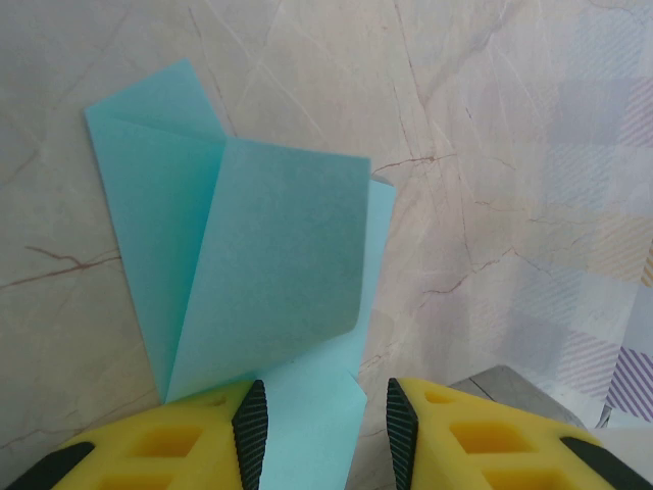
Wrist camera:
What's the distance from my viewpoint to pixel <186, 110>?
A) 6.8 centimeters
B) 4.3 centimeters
A

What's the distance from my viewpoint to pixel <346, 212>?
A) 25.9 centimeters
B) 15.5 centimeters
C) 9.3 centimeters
C

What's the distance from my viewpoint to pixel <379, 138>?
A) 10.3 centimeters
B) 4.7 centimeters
A

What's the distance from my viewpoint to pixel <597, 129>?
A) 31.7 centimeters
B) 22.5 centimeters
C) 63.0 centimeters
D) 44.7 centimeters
B

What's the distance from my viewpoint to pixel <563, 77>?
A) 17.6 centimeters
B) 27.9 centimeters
A

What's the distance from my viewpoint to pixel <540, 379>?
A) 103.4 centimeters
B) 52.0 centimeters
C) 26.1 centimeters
C

